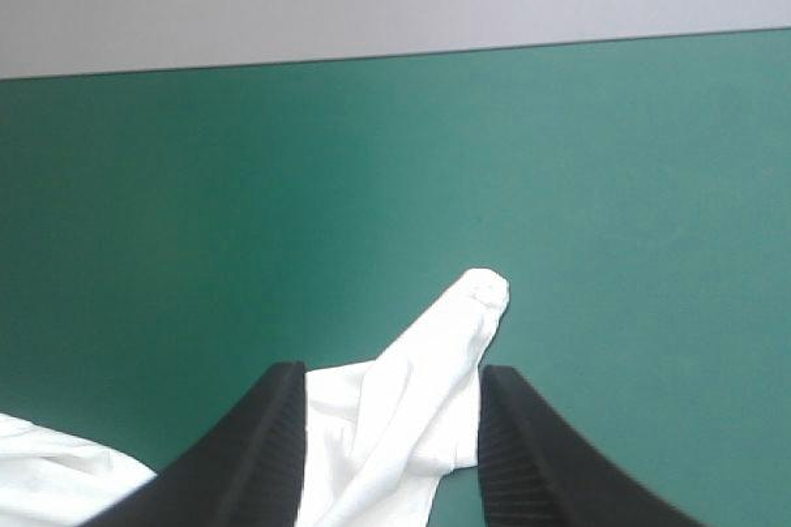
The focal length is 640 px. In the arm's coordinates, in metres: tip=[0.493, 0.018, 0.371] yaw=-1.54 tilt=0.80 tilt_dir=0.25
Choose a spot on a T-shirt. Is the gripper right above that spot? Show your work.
T-shirt: at (457, 316)
Where the gripper would land: (488, 488)
Error right in the picture ≈ -0.013 m
Error up in the picture ≈ 0.101 m
Picture right, in the arm's axes = (cos(yaw), sin(yaw)) = (cos(-1.54), sin(-1.54)) = (0.031, -1.000)
Picture up, in the arm's axes = (-sin(yaw), cos(yaw)) = (1.000, 0.031)
Move = error right × picture right + error up × picture up = -0.013 × (0.031, -1.000) + 0.101 × (1.000, 0.031) = (0.101, 0.016) m
Goal = tip + move = (0.493, 0.018) + (0.101, 0.016) = (0.594, 0.034) m
Distance to move = √(0.101² + 0.016²) = 0.102 m
Lined up (within 0.02 m)? 0.102 ≥ 0.02, so no
